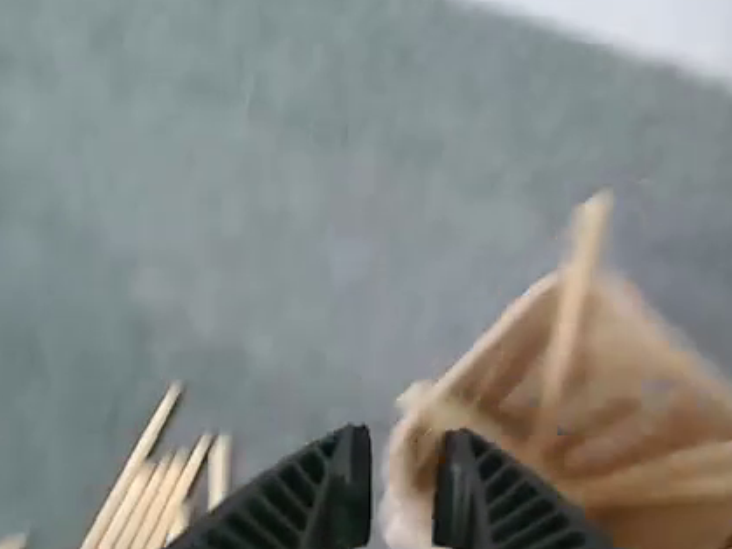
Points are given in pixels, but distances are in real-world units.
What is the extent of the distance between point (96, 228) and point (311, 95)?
116 mm

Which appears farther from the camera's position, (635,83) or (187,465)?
(635,83)

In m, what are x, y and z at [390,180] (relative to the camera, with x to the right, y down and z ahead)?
(0.012, -0.043, 0.369)

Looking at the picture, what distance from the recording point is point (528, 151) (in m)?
0.376

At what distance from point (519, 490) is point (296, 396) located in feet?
0.747

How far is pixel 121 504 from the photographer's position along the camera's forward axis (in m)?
0.313

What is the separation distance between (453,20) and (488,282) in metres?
0.143

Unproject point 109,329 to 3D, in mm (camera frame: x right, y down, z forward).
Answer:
(-107, 23, 340)

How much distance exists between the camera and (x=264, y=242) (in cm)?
35.6

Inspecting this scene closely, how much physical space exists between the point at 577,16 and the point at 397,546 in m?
0.271

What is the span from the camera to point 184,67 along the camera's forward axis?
0.390m

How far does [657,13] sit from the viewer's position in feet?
1.243

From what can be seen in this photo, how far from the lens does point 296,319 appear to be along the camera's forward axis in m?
0.344

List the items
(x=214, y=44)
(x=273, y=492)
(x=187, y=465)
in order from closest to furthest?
(x=273, y=492), (x=187, y=465), (x=214, y=44)

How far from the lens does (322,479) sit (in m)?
0.117

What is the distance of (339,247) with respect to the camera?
1.169ft

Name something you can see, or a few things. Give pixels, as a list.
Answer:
- basket (435, 430)

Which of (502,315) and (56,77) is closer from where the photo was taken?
(502,315)
